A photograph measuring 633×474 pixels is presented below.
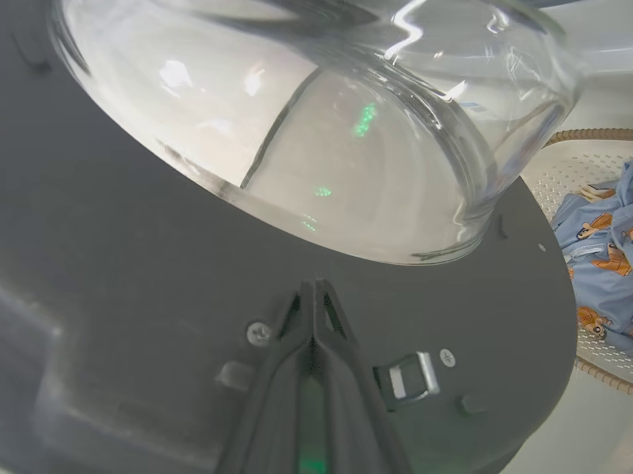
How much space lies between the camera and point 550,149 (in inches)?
16.65

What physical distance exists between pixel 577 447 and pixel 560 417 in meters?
0.039

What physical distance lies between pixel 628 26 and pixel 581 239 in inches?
11.03

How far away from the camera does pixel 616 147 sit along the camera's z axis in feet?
1.214

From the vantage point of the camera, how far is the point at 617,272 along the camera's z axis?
382mm

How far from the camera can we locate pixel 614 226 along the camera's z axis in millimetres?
391

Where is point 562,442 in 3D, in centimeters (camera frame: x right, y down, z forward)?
(33.6, 28.1, 44.6)

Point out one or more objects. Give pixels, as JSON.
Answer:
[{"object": "glossy black round glass-centred door", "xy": [78, 297]}]

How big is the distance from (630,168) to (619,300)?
0.152 meters

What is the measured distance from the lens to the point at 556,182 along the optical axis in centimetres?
47.0

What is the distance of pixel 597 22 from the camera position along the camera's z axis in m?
0.252

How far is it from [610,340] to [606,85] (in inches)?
11.16

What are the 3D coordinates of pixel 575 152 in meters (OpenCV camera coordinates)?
(0.327, -0.107, 0.419)

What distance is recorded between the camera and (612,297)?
386mm

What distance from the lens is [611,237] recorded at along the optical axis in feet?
1.311
